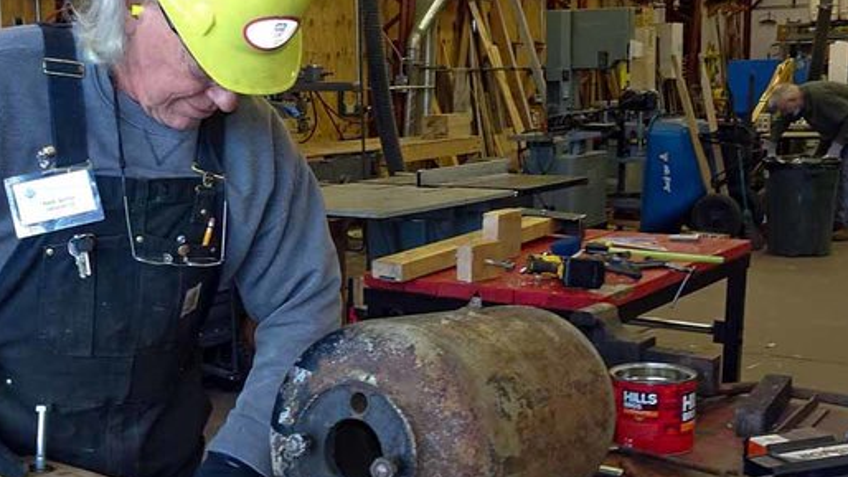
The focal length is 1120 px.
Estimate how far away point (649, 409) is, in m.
1.803
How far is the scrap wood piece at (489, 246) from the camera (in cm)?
327.0
